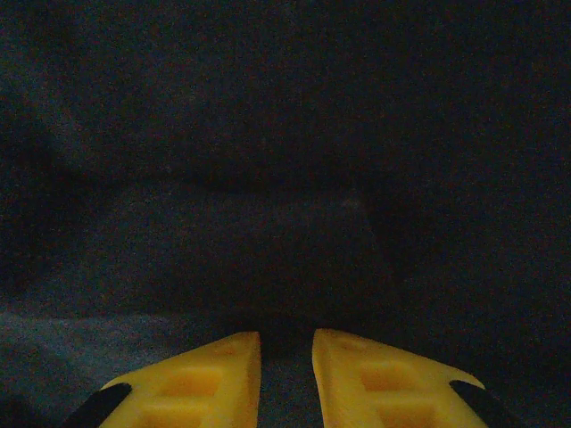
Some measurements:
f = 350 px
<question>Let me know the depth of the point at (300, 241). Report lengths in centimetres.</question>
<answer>8 centimetres</answer>
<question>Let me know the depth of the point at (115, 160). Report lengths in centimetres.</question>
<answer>8 centimetres</answer>
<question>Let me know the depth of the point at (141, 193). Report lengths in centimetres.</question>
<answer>8 centimetres</answer>
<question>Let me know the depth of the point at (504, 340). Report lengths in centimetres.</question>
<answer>8 centimetres</answer>
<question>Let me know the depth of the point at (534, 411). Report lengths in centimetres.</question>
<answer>9 centimetres</answer>
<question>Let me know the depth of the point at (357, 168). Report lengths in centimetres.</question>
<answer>7 centimetres</answer>
